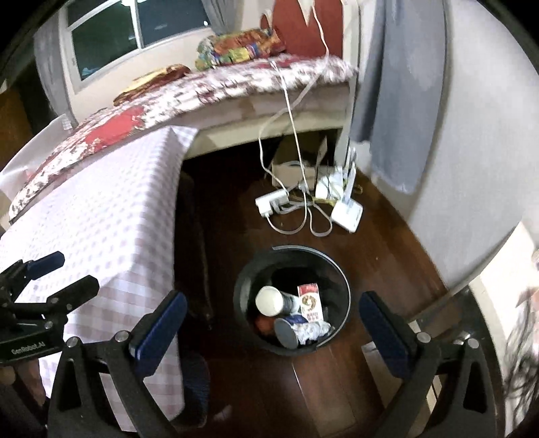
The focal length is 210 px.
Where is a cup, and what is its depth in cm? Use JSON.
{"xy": [271, 301], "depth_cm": 47.4}
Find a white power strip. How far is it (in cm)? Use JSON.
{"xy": [271, 202], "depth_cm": 82.5}
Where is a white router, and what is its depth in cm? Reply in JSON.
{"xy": [347, 214], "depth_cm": 77.5}
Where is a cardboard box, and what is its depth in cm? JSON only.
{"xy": [290, 168], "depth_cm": 86.0}
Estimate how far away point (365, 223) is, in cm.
78.8
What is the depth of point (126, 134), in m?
0.523
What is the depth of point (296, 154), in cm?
100.4
